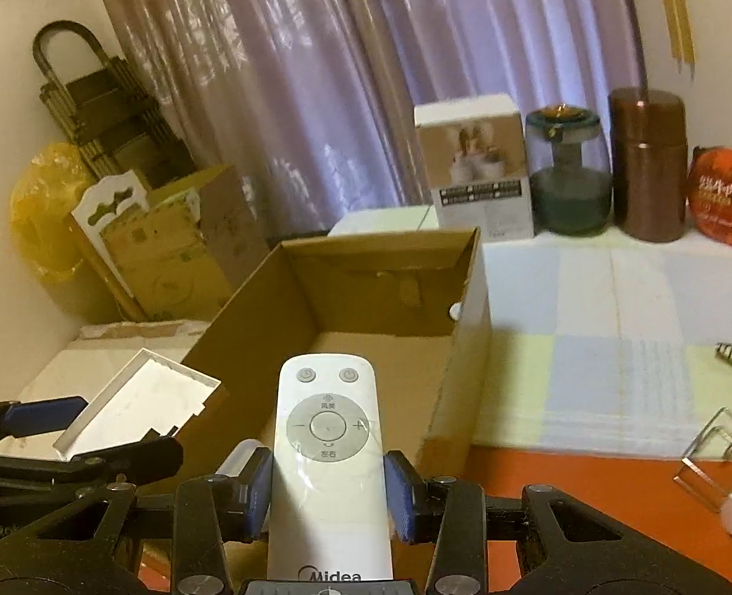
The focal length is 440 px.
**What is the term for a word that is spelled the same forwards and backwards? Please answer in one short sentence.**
Such a word is called a palindrome.

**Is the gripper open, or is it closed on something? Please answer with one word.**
Closed

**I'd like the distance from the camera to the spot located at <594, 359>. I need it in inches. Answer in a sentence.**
The depth is 15.0 inches.

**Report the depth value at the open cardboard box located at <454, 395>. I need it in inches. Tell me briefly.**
Close to 10.4 inches.

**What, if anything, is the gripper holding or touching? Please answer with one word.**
Remote

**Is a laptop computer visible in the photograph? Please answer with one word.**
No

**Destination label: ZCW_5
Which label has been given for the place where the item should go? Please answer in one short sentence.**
The destination label is ZCW_5.

